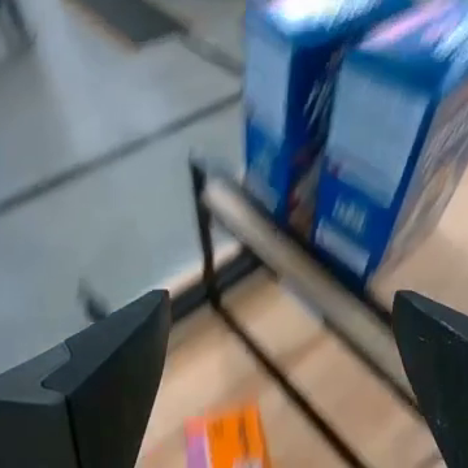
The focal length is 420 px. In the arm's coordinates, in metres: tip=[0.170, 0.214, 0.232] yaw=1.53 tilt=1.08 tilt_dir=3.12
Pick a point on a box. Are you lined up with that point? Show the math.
Box: at (425, 72)
Where the gripper would land, going straight down: (280, 431)
Offset right in the image ≈ 0.049 m
Offset up in the image ≈ 0.072 m
Image right, in the arm's axes = (cos(yaw), sin(yaw)) = (cos(1.53), sin(1.53)) = (0.041, 0.999)
Image up, in the arm's axes = (-sin(yaw), cos(yaw)) = (-0.999, 0.041)
Move = offset right · image right + offset up · image up = 0.049 · (0.041, 0.999) + 0.072 · (-0.999, 0.041) = (-0.070, 0.052) m
Goal = tip + move = (0.170, 0.214) + (-0.070, 0.052) = (0.100, 0.266) m
Length of the move = √((-0.070)² + 0.052²) = 0.087 m
Lined up (within 0.02 m)? 0.087 ≥ 0.02, so no
